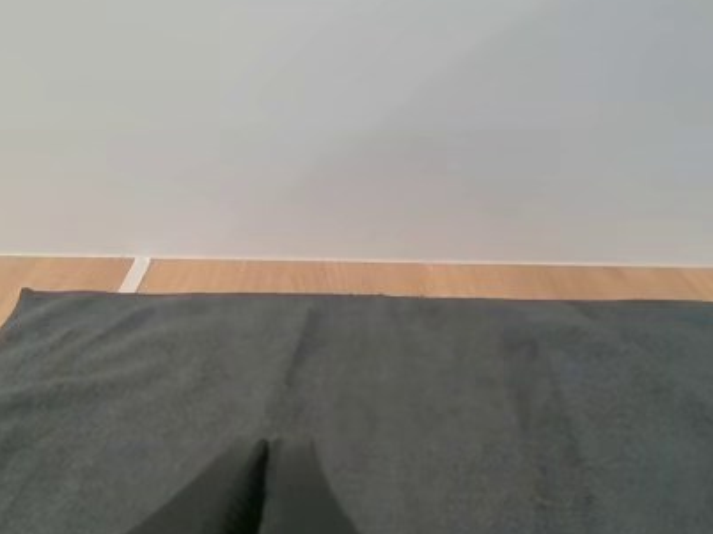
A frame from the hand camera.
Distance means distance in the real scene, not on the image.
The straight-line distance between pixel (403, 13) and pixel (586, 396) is 24.4 cm.
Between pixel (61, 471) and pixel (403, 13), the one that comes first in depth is pixel (61, 471).
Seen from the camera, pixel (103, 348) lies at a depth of 38.7 cm.
